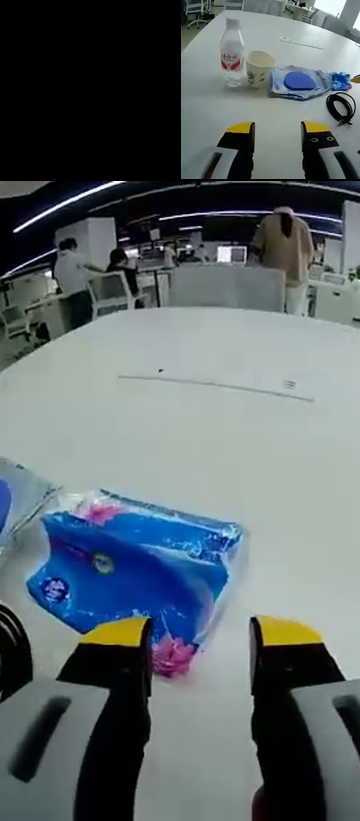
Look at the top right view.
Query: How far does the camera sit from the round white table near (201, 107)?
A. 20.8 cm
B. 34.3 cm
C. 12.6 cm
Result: A
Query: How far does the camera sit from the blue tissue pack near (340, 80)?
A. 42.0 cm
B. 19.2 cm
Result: A
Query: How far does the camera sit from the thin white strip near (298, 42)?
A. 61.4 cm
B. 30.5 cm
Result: A
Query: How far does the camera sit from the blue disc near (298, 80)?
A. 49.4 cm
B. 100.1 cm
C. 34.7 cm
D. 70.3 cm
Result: C
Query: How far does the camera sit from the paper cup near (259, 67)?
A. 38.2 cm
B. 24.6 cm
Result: B
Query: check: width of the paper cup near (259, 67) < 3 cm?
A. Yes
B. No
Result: B
